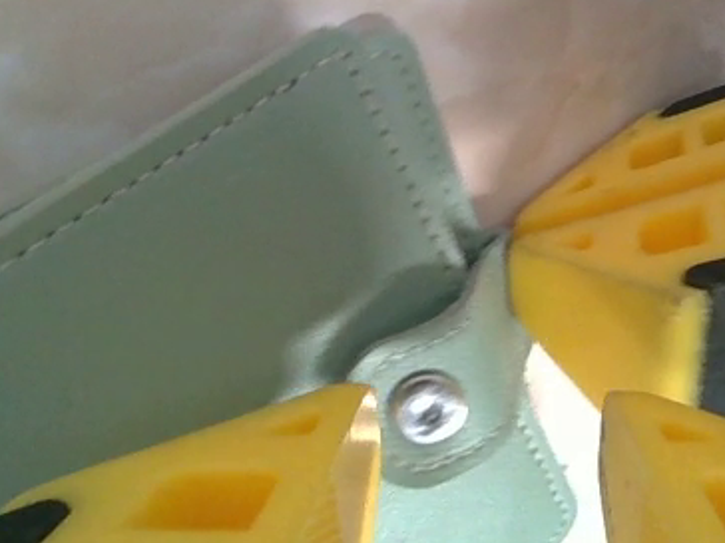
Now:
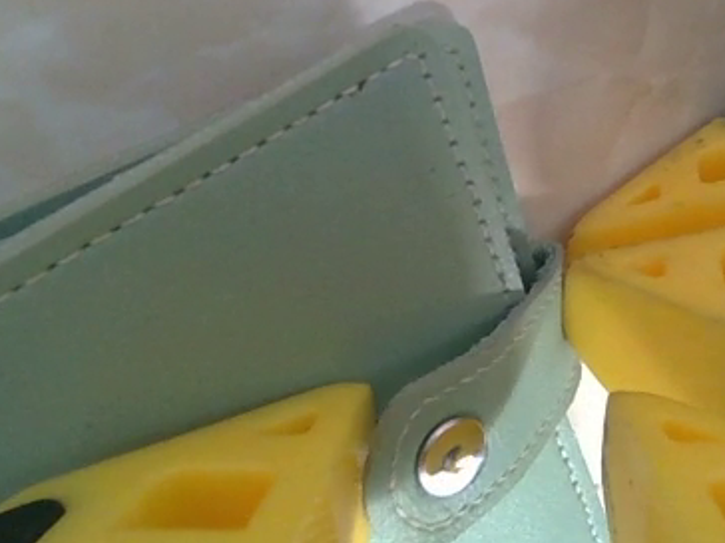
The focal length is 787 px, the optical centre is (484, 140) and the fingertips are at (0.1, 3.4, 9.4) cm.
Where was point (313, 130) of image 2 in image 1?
[251, 124]
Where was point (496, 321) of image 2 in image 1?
[443, 301]
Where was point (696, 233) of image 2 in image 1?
[619, 210]
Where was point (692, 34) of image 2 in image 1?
[615, 32]
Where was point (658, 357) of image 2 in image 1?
[584, 321]
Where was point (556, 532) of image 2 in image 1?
[520, 496]
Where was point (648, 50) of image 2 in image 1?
[574, 49]
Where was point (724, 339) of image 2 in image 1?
[635, 297]
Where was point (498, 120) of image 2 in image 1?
[437, 119]
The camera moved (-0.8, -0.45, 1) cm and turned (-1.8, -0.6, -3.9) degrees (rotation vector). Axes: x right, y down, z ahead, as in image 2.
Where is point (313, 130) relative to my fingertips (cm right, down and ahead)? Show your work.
Match in image 1: (251, 124)
Lens distortion: small
Without the rotation = (251, 124) rotated by (1.8, 0.6, 3.9) degrees = (262, 84)
Shift in x = 262 - 313 = -51 px
Pixels from centre = 262 - 484 = -222 px
Depth = (focal length × move right - pixels from centre × move ahead) / shift = (787 × (-0.8) - (-222) × 1) / (-51) = (-629.6 - (-222)) / (-51) = -407.6 / (-51) = 8.0 cm
Right of the camera = (x - centre x) × depth / focal length = (313 - 484) × 8.0 / 787 = -1.7 cm
Down from the camera = (y - centre y) × depth / focal length = (130 - 140) × 8.0 / 787 = -0.1 cm
From the fingertips = (right, down, depth) - fingertips = (-1.7, -0.1, 8.0) - (0.1, 3.4, 9.4) = (-1.8, -3.5, -1.4) cm
Would closing now pinch that exact spot? no
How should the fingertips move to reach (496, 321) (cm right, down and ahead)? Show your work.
Match in image 1: (443, 301)
Lens distortion: small
Without the rotation = (443, 301) rotated by (1.8, 0.6, 3.9) degrees = (442, 272)
Shift in x = 442 - 496 = -54 px
Pixels from centre = 442 - 484 = -42 px
Depth = (focal length × move right - pixels from centre × move ahead) / shift = (787 × (-0.8) - (-42) × 1) / (-54) = (-629.6 - (-42)) / (-54) = -587.6 / (-54) = 10.9 cm
Right of the camera = (x - centre x) × depth / focal length = (496 - 484) × 10.9 / 787 = 0.2 cm
Down from the camera = (y - centre y) × depth / focal length = (321 - 140) × 10.9 / 787 = 2.5 cm
From the fingertips = (right, down, depth) - fingertips = (0.2, 2.5, 10.9) - (0.1, 3.4, 9.4) = (0.1, -0.9, 1.5) cm
Would closing now pinch that exact spot? no
